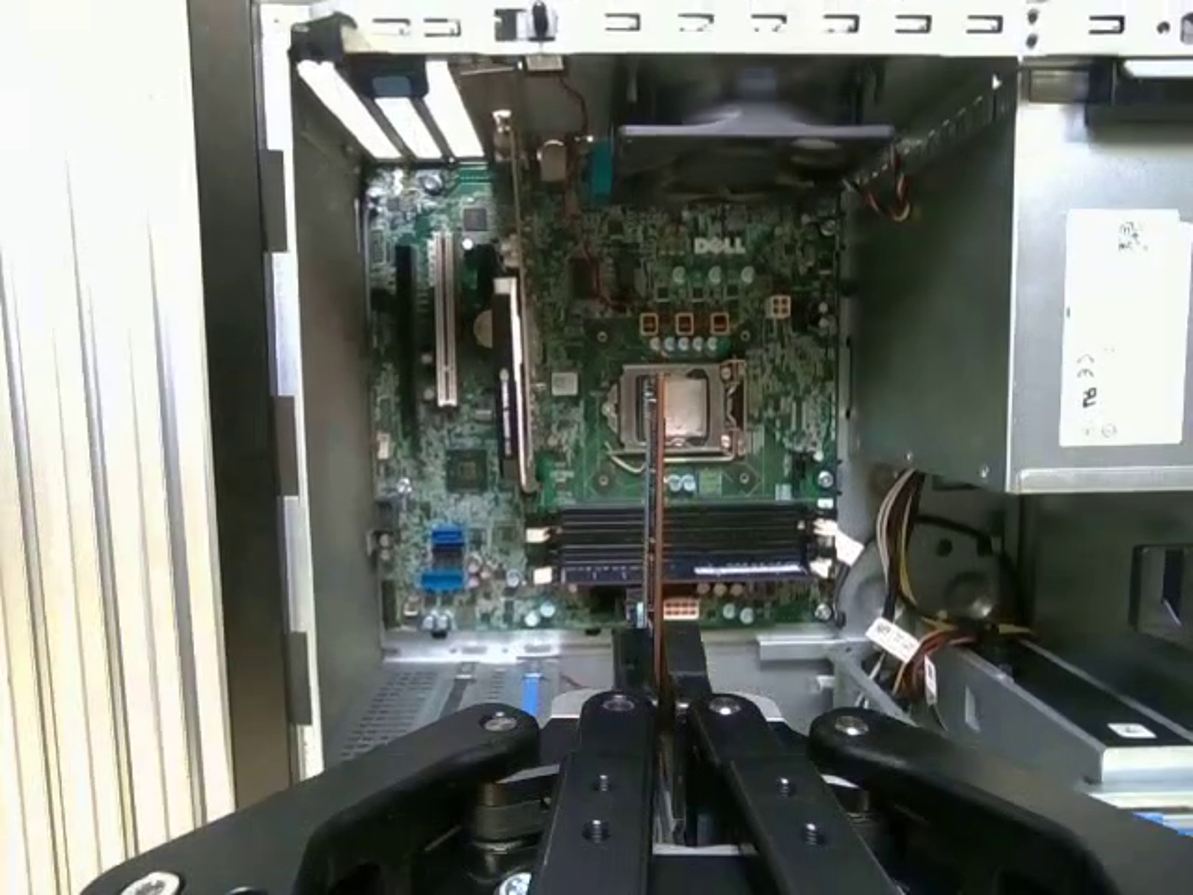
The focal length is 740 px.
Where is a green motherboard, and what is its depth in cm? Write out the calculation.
Position in the image: (714, 297)
Endpoints: (373, 398), (836, 398)
Span in pixels = 836 - 373 = 463 px
Physical span ~ 24.4 cm
Depth = focal length * physical span / span in pixels = 740 * 24.4 / 463 = 39.0 cm
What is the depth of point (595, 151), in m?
0.334
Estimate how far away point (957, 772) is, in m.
0.097
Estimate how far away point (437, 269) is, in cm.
36.8
